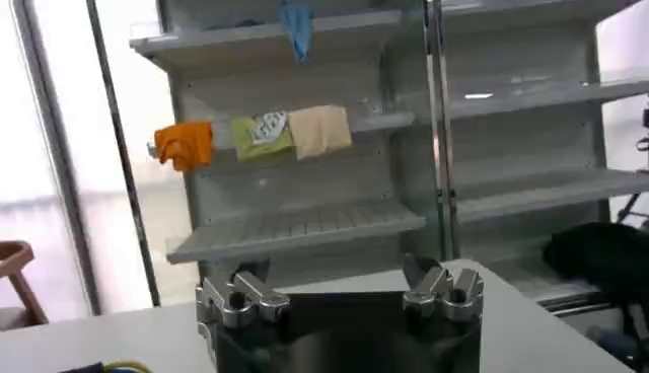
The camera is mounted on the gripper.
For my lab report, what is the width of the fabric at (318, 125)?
18.9 cm
